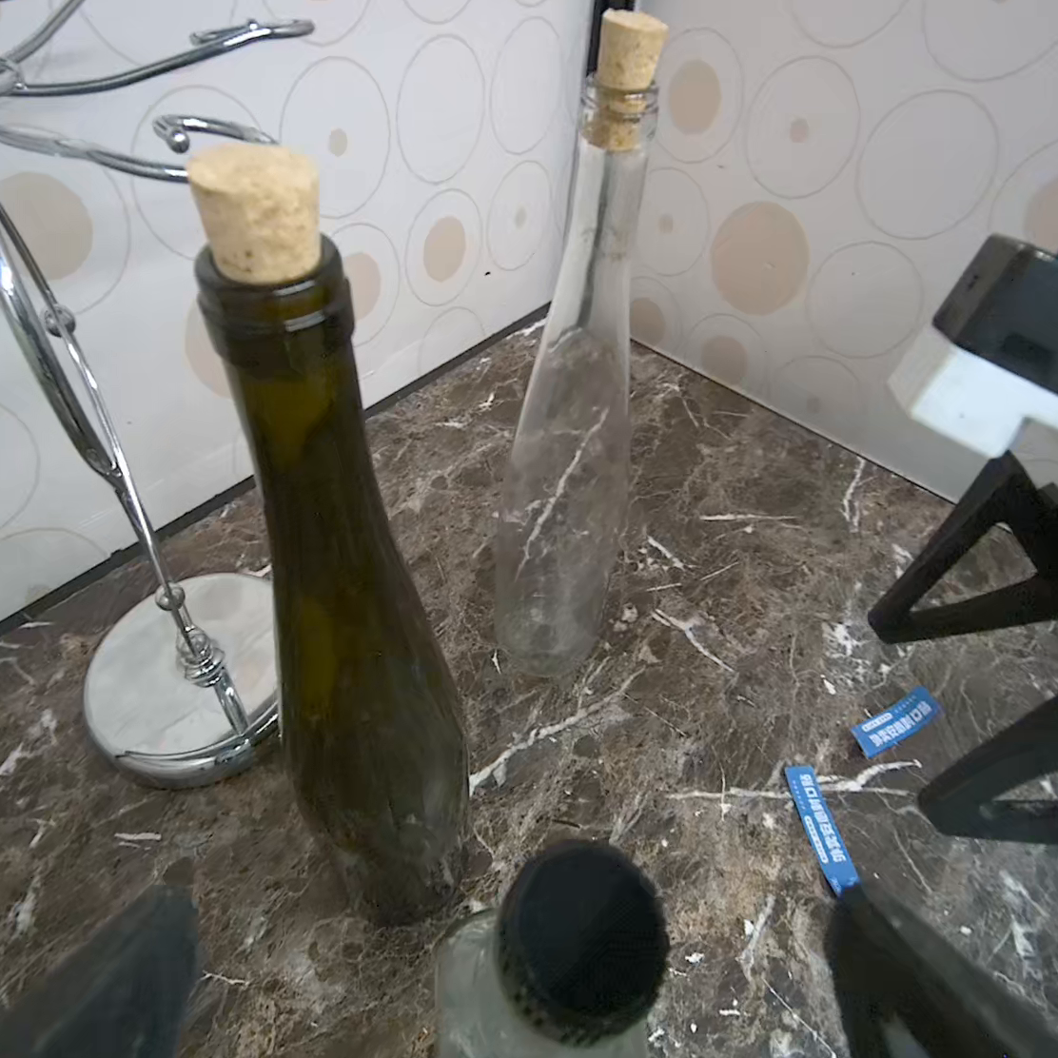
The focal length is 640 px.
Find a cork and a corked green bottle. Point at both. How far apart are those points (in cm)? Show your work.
Cork: at (254, 186), depth ≈ 10.7 cm
Corked green bottle: at (375, 745), depth ≈ 21.6 cm
Gap in the image plane ≈ 11.8 cm
Depth gap = 21.6 − 10.7 = 10.9 cm
Total distance = √(gap in the image plane² + depth gap²) = √(11.8² + 10.9²) = 16.1 cm
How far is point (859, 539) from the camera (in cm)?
54.6
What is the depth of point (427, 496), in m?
0.557
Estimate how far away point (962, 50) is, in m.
0.482
